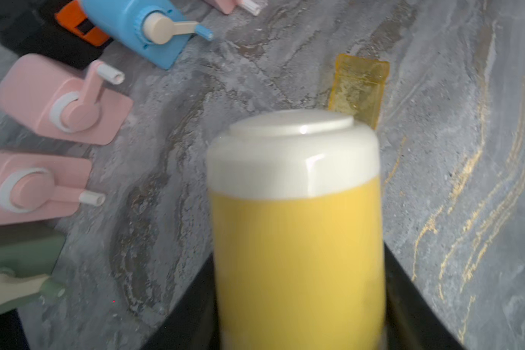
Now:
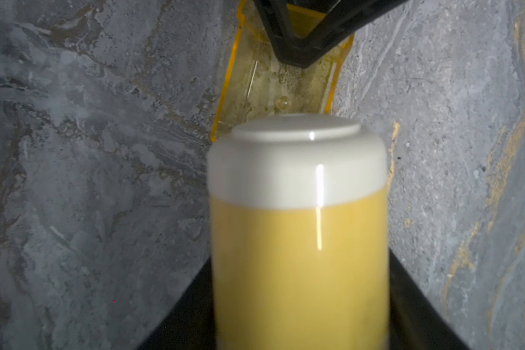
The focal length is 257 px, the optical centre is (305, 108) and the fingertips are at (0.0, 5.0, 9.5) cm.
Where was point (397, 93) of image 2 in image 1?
[408, 121]
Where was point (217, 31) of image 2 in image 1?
[321, 67]
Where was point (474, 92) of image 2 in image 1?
[451, 131]
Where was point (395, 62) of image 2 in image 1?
[409, 105]
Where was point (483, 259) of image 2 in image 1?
[443, 229]
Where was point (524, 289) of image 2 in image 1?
[466, 256]
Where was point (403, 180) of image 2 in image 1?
[402, 168]
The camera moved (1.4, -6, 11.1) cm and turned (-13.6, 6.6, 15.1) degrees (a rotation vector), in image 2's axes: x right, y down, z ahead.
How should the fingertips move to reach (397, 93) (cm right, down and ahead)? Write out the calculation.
In image 1: (408, 121)
Lens distortion: small
Without the rotation = (408, 121) rotated by (13.6, -6.6, -15.1) degrees = (369, 37)
Parallax in y = 37 - 93 = -56 px
Pixels from centre = 37 - 108 = -71 px
Depth = (focal length * move down - pixels from centre * move ahead) / parallax = (257 * (-6) - (-71) * 11.1) / (-56) = (-1542 - (-788.1)) / (-56) = -753.9 / (-56) = 13.5 cm
Right of the camera = (x - centre x) * depth / focal length = (397 - 305) * 13.5 / 257 = 4.8 cm
Down from the camera = (y - centre y) * depth / focal length = (93 - 108) * 13.5 / 257 = -0.8 cm
Offset = (right, down, depth) - fingertips = (4.8, -0.8, 13.5) - (0.0, 5.0, 9.5) = (4.8, -5.8, 4.0) cm
Is that point where the fingertips would close? no
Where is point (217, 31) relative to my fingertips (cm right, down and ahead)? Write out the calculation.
In image 1: (321, 67)
Lens distortion: small
Without the rotation = (321, 67) rotated by (13.6, -6.6, -15.1) degrees = (271, 2)
Parallax in x = 271 - 217 = 54 px
Pixels from centre = 271 - 305 = -34 px
Depth = (focal length * move right - pixels from centre * move ahead) / parallax = (257 * 1.4 - (-34) * 11.1) / 54 = (359.8 - (-377.4)) / 54 = 737.2 / 54 = 13.7 cm
Right of the camera ≈ -4.6 cm
Down from the camera ≈ -3.8 cm
Offset = (right, down, depth) - fingertips = (-4.6, -3.8, 13.7) - (0.0, 5.0, 9.5) = (-4.6, -8.8, 4.2) cm
Is that point where the fingertips would close? no
